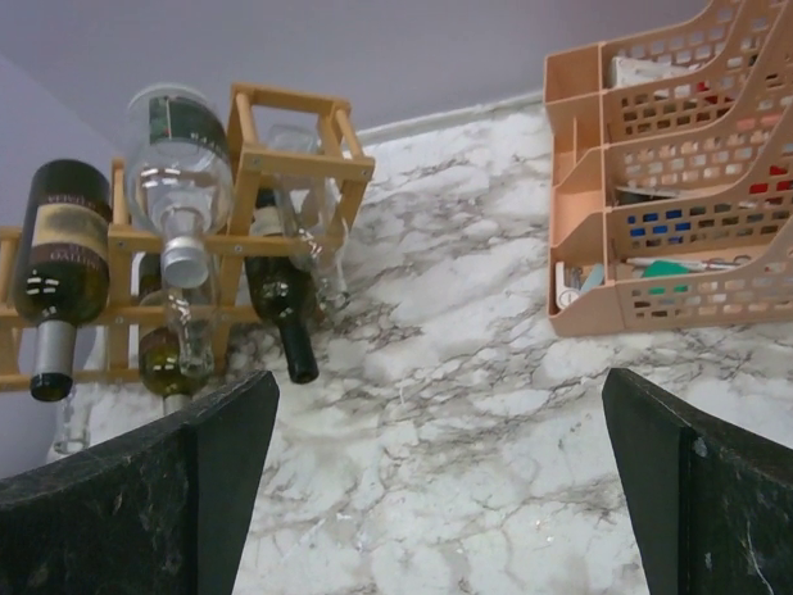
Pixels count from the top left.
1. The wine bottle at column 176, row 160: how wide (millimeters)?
89 mm
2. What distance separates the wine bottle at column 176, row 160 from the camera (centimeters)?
48.4 cm
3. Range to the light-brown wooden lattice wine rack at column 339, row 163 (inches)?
21.1 in
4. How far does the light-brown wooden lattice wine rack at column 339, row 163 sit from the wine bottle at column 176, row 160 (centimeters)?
14.2 cm
